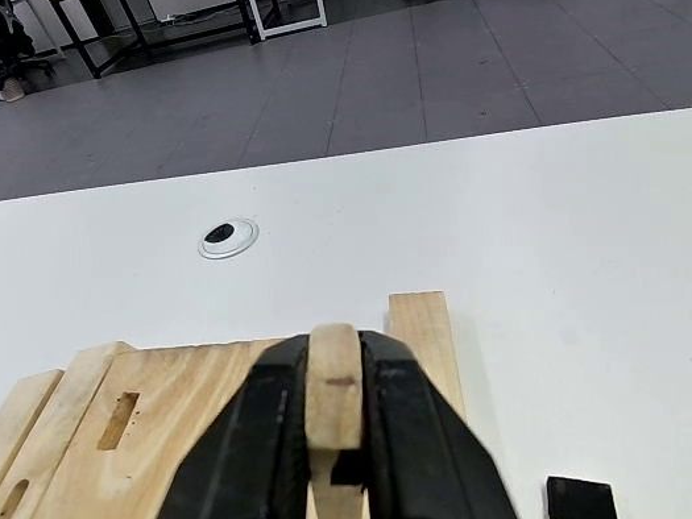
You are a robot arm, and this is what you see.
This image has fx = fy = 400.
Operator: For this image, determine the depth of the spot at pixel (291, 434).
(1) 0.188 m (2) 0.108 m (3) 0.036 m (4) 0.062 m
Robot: (4) 0.062 m
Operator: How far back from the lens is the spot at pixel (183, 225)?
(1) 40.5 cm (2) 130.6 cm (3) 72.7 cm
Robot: (1) 40.5 cm
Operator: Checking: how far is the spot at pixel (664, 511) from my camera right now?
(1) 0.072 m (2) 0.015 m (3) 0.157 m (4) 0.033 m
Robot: (3) 0.157 m
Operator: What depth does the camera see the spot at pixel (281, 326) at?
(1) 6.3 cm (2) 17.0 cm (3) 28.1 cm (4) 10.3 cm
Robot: (3) 28.1 cm
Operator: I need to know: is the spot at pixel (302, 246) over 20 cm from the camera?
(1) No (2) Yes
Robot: (2) Yes
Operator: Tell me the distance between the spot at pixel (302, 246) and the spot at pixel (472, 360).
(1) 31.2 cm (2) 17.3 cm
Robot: (2) 17.3 cm
